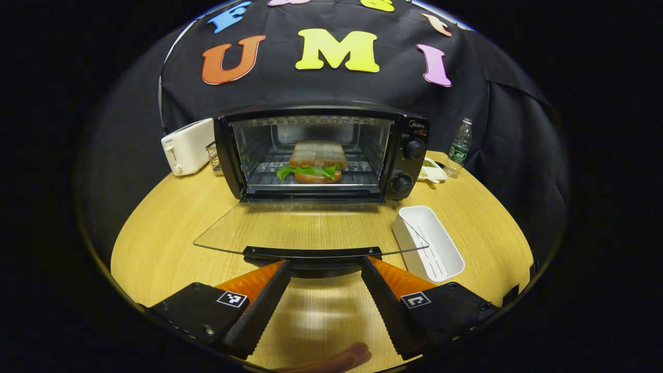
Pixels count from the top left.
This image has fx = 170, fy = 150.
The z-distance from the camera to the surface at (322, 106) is 19 centimetres.
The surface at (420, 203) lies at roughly 31 centimetres from the camera.
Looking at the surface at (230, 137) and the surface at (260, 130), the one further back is the surface at (260, 130).
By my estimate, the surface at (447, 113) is 55 centimetres from the camera.
